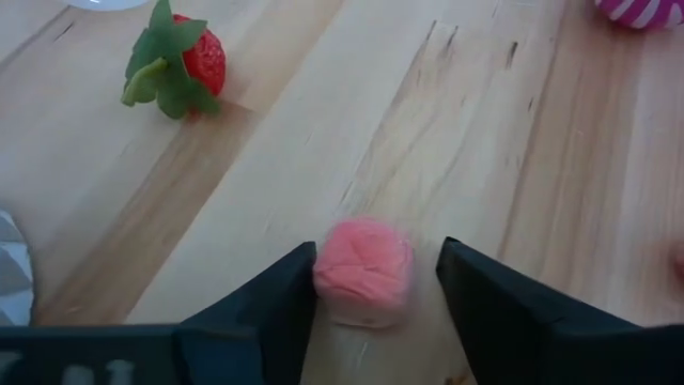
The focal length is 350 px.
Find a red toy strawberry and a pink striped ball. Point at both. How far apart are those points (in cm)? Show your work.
Red toy strawberry: pixel (176, 64), depth: about 12.0 cm
Pink striped ball: pixel (635, 17), depth: about 13.9 cm
Offset in the image plane: about 17.8 cm
Depth offset = 13.9 - 12.0 = 1.9 cm
Total distance = sqrt(offset in the image plane^2 + depth offset^2) = sqrt(17.8^2 + 1.9^2) = 17.9 cm
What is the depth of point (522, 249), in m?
0.11
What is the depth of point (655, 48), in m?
0.14
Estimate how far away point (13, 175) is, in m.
0.13
